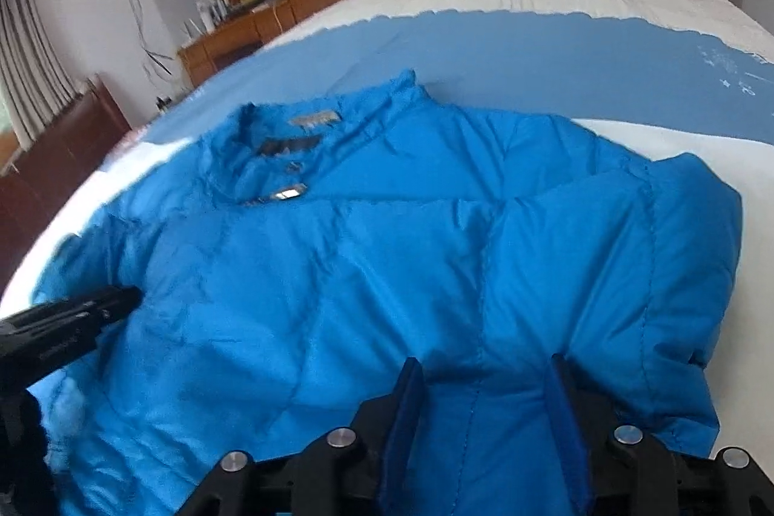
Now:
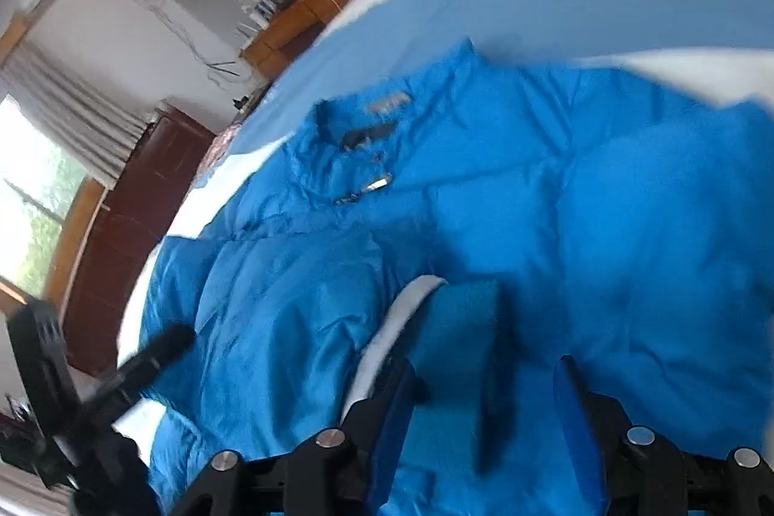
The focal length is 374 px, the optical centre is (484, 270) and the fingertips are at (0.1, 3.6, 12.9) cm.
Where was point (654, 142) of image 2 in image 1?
[593, 189]
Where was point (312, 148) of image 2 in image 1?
[229, 146]
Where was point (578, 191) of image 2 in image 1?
[510, 231]
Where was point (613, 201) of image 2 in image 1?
[547, 245]
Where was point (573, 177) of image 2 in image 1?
[504, 220]
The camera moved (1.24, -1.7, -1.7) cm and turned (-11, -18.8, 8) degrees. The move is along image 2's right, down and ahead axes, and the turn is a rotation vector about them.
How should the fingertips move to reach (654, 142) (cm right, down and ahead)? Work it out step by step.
In image 1: (593, 189)
Lens distortion: too large to triangulate
Estimated depth ≈ 12.2 cm
Right of the camera ≈ 6.3 cm
Down from the camera ≈ -4.7 cm
From the fingertips = (right, down, depth) − fingertips = (6.3, -4.7, 12.2) − (0.1, 3.6, 12.9) = (6.2, -8.3, -0.7) cm
Between the fingers? no
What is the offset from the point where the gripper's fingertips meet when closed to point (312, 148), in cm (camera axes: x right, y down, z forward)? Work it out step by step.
In image 1: (229, 146)
Lens distortion: too large to triangulate
Estimated depth ≈ 26.6 cm
Right of the camera ≈ -13.8 cm
Down from the camera ≈ -9.8 cm
From the fingertips = (right, down, depth) − fingertips = (-13.8, -9.8, 26.6) − (0.1, 3.6, 12.9) = (-13.9, -13.4, 13.7) cm
Between the fingers? no
